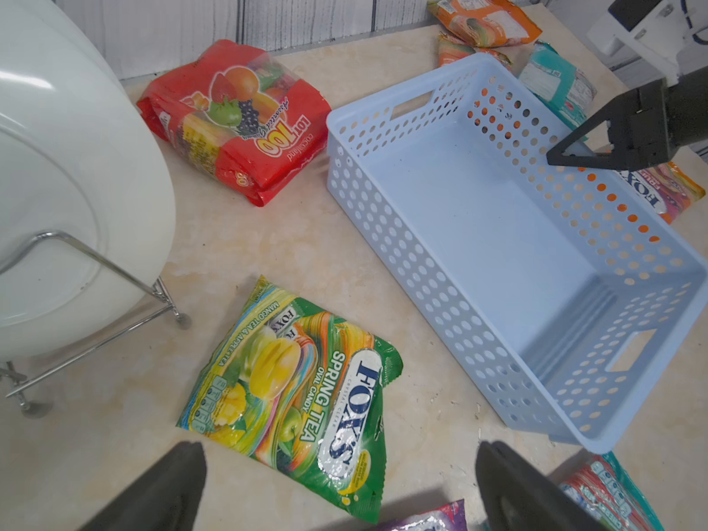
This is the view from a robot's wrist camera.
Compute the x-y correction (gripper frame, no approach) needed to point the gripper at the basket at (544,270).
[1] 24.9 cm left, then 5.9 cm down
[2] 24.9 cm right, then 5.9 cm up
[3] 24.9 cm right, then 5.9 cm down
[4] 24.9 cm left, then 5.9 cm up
3
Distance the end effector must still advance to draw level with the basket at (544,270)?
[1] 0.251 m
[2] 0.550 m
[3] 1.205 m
1
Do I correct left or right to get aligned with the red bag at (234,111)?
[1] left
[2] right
1
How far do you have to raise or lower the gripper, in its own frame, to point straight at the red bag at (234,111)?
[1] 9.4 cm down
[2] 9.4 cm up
2
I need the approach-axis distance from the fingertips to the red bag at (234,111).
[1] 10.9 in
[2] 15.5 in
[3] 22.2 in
1
